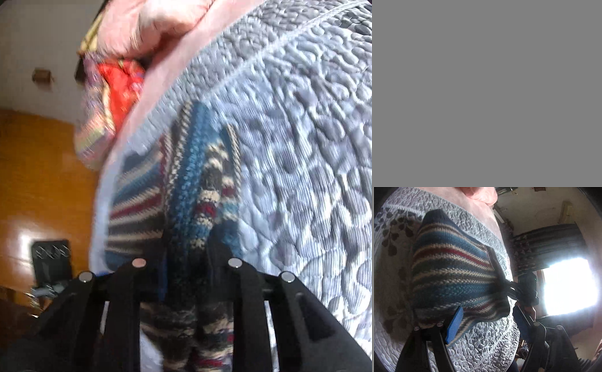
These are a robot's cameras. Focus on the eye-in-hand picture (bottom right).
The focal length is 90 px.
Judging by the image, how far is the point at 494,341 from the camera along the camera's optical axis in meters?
0.287

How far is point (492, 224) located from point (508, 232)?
1.708 metres

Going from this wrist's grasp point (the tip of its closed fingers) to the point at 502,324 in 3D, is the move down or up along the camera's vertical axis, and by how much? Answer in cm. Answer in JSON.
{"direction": "down", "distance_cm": 16.0}

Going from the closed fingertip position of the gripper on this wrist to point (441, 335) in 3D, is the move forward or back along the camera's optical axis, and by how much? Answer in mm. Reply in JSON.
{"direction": "back", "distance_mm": 68}

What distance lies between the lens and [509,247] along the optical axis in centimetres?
231.5

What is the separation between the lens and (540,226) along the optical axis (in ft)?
5.799

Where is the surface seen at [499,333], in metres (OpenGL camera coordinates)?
(0.050, -0.222, -0.337)

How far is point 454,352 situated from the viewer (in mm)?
137

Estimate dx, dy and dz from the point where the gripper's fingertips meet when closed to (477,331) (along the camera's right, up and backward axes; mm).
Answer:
(-30, -109, -98)

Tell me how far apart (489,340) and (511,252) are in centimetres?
240.7

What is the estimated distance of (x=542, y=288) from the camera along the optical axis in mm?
2182

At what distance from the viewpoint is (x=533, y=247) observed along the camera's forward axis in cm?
196.4

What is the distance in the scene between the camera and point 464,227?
27.4cm

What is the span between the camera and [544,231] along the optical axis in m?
1.731

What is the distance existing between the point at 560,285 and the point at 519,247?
1622 millimetres

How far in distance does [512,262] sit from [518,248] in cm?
43.6

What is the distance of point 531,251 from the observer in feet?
6.592

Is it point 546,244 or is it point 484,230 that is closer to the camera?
point 484,230

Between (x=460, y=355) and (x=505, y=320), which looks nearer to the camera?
(x=460, y=355)

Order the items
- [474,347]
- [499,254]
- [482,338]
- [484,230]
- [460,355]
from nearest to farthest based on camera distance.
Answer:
1. [460,355]
2. [474,347]
3. [482,338]
4. [484,230]
5. [499,254]

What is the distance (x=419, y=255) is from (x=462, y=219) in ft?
0.908

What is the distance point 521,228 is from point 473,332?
9.025 feet

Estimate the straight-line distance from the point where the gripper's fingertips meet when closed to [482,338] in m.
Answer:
0.179

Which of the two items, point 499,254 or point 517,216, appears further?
point 517,216

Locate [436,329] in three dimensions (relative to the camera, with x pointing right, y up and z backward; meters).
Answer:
(-0.050, -0.046, -0.065)

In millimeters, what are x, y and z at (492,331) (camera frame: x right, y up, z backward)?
(19, -182, -293)

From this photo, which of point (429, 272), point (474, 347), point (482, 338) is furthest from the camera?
point (482, 338)
